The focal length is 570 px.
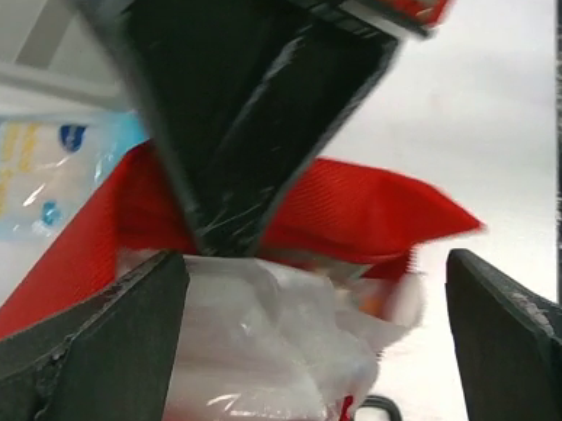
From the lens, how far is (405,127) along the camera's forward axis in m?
0.373

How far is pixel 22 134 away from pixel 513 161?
0.312 m

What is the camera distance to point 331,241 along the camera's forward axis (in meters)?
0.166

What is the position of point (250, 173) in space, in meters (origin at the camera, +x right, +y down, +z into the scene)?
(-0.007, -0.009, 0.144)

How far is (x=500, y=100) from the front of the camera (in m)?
0.380

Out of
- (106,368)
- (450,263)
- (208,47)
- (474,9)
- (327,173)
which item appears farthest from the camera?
(474,9)

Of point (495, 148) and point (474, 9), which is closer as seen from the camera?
point (495, 148)

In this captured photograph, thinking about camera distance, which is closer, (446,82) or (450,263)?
(450,263)

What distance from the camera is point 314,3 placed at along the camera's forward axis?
113mm

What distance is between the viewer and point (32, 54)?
0.371 metres

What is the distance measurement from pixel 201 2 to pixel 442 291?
0.879 feet

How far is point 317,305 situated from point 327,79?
2.49 inches

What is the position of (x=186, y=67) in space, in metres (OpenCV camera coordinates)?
(-0.020, -0.030, 0.121)

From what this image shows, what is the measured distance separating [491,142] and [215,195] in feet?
0.909

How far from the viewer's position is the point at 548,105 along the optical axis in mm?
379

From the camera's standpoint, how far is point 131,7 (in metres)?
0.107

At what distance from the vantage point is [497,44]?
0.396m

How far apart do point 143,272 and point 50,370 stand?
0.160ft

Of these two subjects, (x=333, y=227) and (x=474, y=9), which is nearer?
(x=333, y=227)

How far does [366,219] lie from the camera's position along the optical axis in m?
0.167

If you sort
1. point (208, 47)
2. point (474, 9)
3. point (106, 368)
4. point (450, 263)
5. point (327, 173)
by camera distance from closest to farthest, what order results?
1. point (106, 368)
2. point (208, 47)
3. point (450, 263)
4. point (327, 173)
5. point (474, 9)

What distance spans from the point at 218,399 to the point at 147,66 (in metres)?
0.087

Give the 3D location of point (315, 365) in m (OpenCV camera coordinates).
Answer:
(0.010, 0.042, 0.157)
